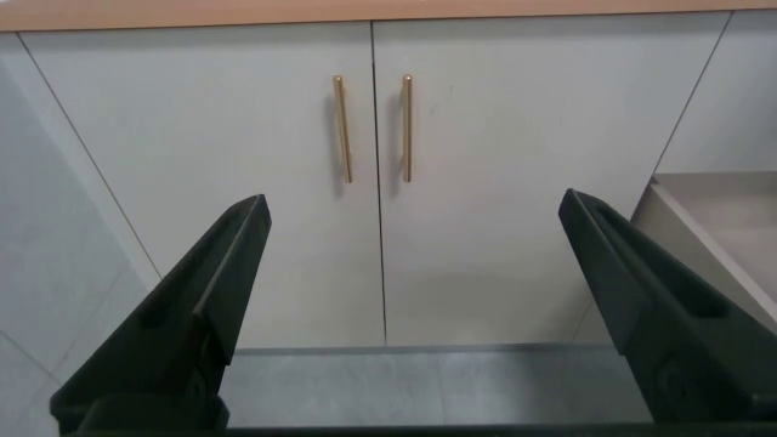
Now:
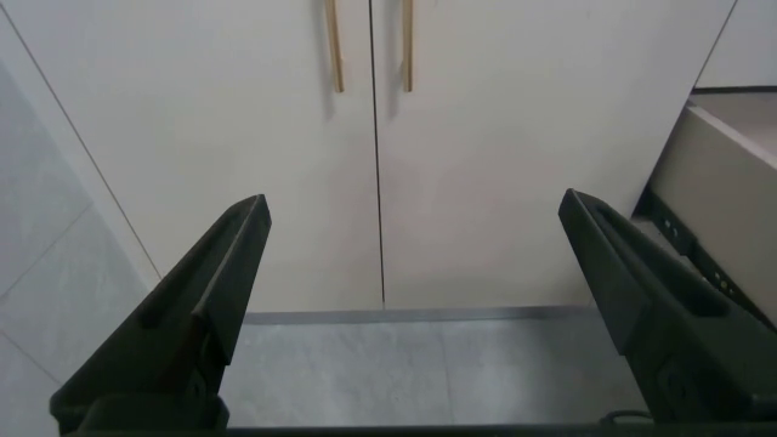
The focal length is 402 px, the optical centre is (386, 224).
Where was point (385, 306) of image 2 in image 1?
[387, 342]
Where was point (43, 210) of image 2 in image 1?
[90, 275]
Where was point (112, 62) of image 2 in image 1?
[153, 155]
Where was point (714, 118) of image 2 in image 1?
[670, 196]
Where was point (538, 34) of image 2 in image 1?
[518, 134]
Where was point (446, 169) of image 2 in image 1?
[440, 234]
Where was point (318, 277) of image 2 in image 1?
[326, 319]
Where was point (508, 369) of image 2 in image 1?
[497, 398]
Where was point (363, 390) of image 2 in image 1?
[367, 418]
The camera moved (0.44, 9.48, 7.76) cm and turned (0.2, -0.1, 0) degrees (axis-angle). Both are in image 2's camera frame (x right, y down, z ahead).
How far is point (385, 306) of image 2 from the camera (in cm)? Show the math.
In image 1: (387, 342)
Lens distortion: small
Without the rotation = (387, 342) rotated by (-0.2, 0.1, 0) degrees = (388, 344)
Disparity in y = 344 - 306 = 38 px
Pixels from centre = 344 - 224 = 120 px
Depth = (focal length * move down - pixels from centre * move ahead) / disparity = (402 * 9.48 - 120 * 7.76) / 38 = (3810.96 - 931.2) / 38 = 2879.76 / 38 = 75.8 cm
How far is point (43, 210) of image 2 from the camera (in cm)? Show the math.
In image 1: (90, 275)
Lens distortion: small
Without the rotation = (90, 275) rotated by (-0.2, 0.1, 0) degrees = (91, 276)
Disparity in y = 276 - 210 = 66 px
Pixels from centre = 276 - 224 = 52 px
Depth = (focal length * move down - pixels from centre * move ahead) / disparity = (402 * 9.48 - 52 * 7.76) / 66 = (3810.96 - 403.52) / 66 = 3407.44 / 66 = 51.6 cm
